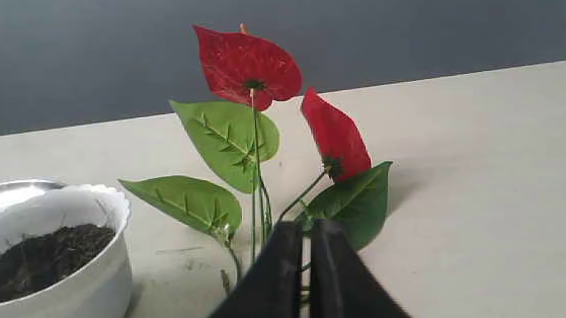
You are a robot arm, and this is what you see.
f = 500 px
Measured left/right from the fingertips, the pot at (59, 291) sits 0.150 metres left.
In this image, the depth of the flower is roughly 0.454 metres.
For the fingertips to be even with the pot, the arm must advance 0.153 metres.
Measured against the claw, the flower lies left.
In gripper coordinates, the vertical delta from the gripper's pointing axis to the pot is 0.132 metres down.
